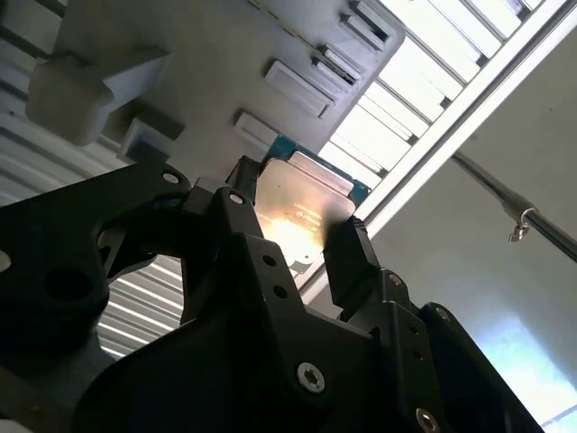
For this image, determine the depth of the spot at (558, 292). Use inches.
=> Approximately 61.4 in
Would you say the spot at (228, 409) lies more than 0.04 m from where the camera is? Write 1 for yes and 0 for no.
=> 1
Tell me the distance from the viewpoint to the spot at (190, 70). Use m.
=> Approximately 0.279 m
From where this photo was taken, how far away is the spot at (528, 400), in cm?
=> Approximately 199.1 cm
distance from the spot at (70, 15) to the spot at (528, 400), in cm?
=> Approximately 259.3 cm
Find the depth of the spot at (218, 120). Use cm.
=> Approximately 29.9 cm
